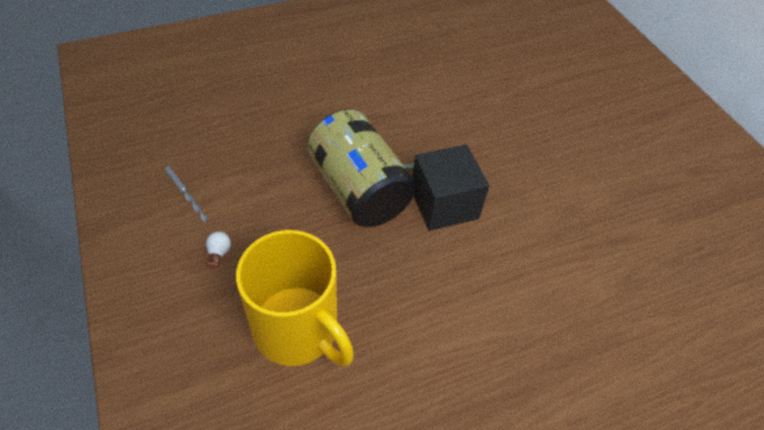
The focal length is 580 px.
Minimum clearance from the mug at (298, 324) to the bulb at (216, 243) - 5.5 centimeters
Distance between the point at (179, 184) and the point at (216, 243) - 10.1 centimeters
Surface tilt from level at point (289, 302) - 0 deg
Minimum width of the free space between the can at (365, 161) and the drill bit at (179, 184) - 12.4 centimeters
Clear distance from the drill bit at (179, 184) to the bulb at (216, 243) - 2.8 centimeters
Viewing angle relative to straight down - 36 deg
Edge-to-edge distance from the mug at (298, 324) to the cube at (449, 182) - 13.0 centimeters
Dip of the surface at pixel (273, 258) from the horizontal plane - 90 deg
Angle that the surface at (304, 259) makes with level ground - 90 deg
